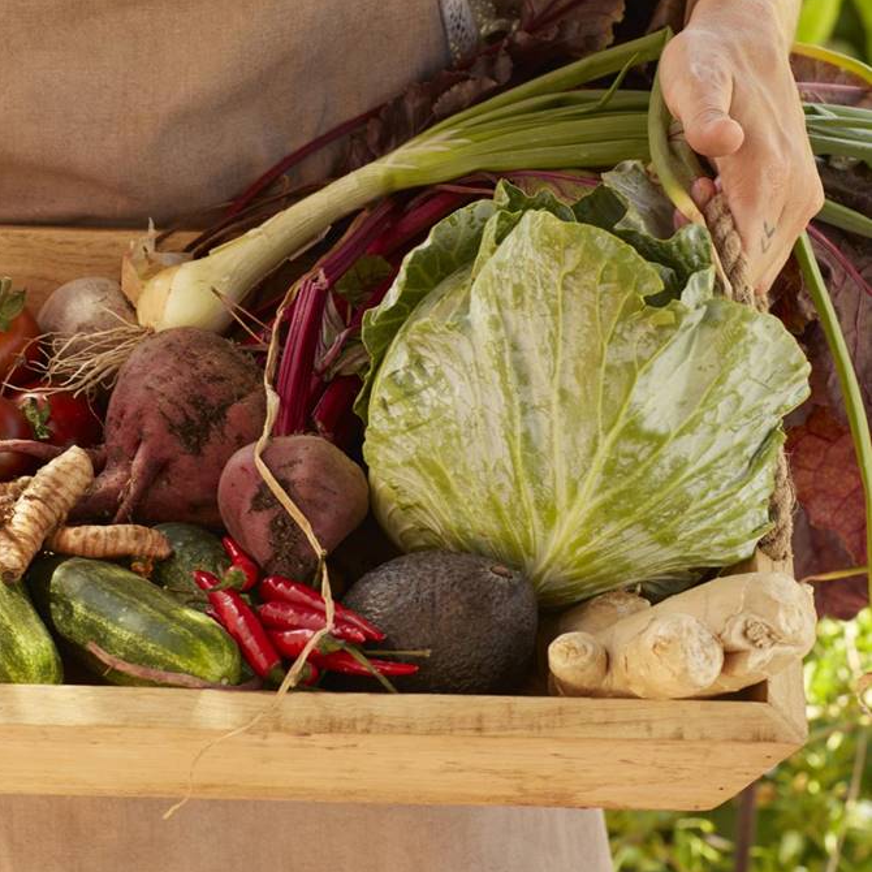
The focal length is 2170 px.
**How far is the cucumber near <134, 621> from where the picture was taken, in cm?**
114.8 cm

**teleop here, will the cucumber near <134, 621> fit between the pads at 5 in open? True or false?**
true

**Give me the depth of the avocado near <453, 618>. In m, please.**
1.124 m

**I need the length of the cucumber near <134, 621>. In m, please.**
0.119 m

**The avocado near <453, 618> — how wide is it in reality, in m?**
0.077 m

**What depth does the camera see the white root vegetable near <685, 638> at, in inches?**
42.3 in

